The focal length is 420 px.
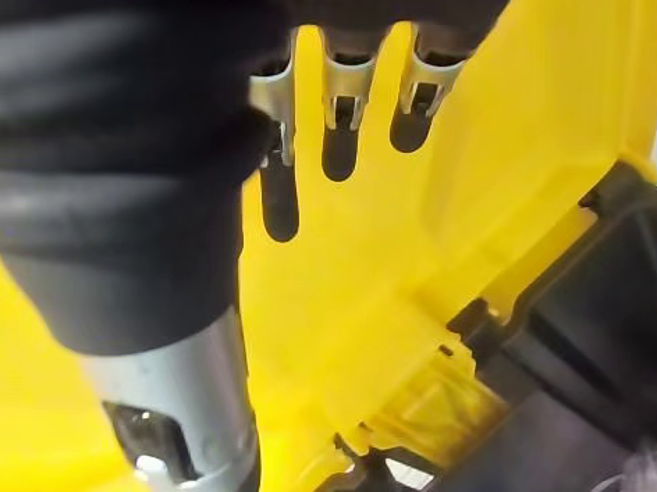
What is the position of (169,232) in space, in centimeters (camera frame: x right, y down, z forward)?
(-2.1, -0.2, 5.4)

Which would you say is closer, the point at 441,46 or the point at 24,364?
the point at 441,46

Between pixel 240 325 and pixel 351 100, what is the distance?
103 mm

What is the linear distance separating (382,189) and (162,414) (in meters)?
0.178

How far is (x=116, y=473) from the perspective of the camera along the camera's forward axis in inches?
8.18

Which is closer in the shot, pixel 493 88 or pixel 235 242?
pixel 235 242

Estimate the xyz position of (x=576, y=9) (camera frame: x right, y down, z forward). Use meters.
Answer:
(0.130, -0.125, 0.240)

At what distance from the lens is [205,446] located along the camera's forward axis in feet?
0.227

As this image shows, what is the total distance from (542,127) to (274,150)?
195 millimetres

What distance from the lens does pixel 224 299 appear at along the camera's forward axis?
64 mm

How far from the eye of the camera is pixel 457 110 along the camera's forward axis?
0.224 meters

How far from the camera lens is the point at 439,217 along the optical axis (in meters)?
0.259

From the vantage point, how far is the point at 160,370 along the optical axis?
61 mm

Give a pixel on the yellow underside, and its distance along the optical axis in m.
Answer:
(508, 121), 0.253 m

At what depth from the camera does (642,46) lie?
26.8 cm

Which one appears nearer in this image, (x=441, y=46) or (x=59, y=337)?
(x=59, y=337)

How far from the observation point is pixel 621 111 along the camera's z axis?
28.4 cm

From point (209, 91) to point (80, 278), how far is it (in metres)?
0.030
